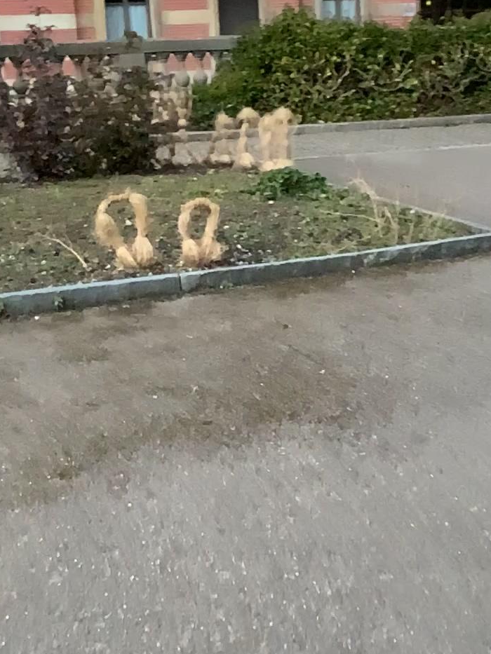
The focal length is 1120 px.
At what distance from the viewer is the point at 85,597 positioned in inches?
109

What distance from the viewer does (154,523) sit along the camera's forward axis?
10.2 ft

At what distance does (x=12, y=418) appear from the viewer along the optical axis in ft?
12.8

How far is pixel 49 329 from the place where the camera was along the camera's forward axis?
486 centimetres

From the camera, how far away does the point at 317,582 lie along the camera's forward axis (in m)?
2.74

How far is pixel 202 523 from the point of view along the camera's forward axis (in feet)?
10.1

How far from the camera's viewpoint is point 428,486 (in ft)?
10.5

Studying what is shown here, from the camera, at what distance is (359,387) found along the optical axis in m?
3.97

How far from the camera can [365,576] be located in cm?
275
